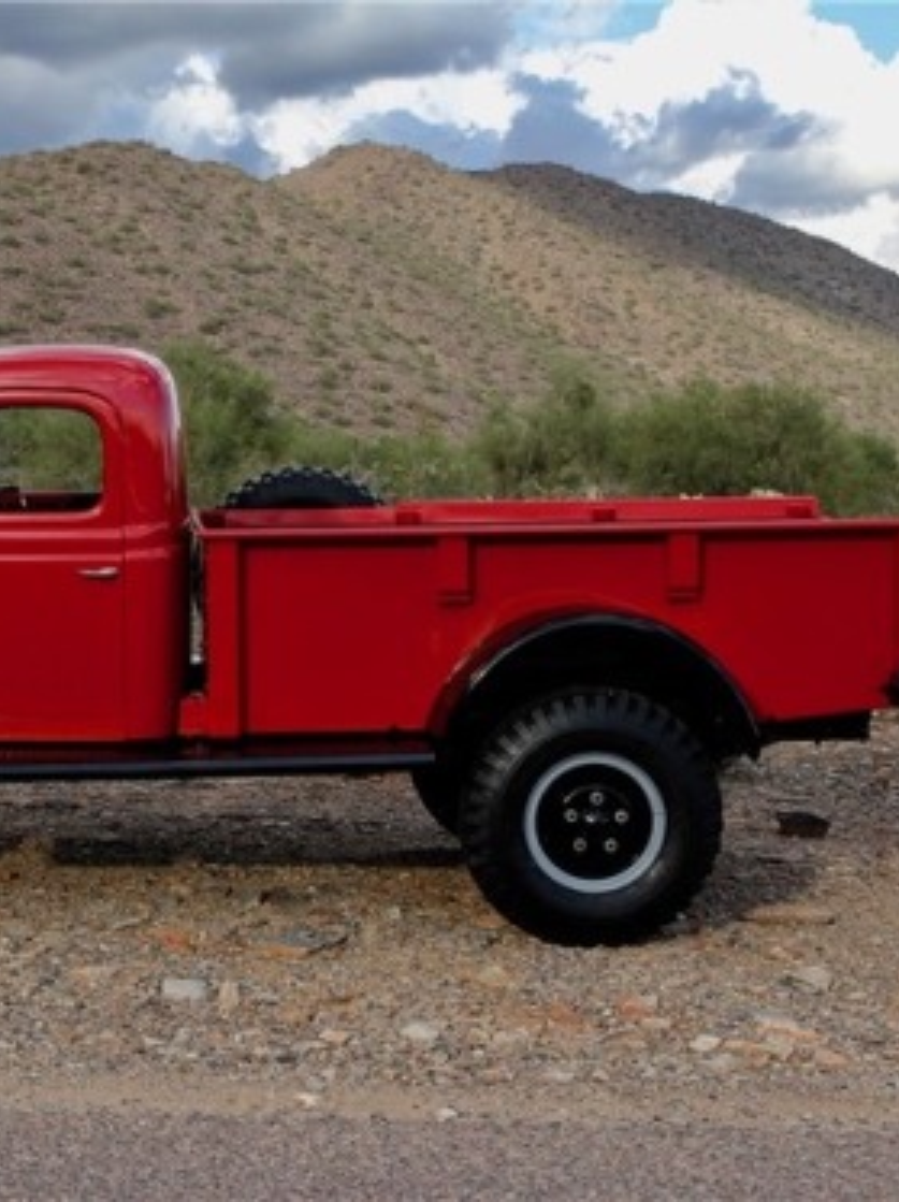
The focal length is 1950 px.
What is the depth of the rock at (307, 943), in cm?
685.2
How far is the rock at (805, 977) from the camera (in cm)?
647.3
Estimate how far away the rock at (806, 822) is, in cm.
856.2
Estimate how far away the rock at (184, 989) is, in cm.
633.6
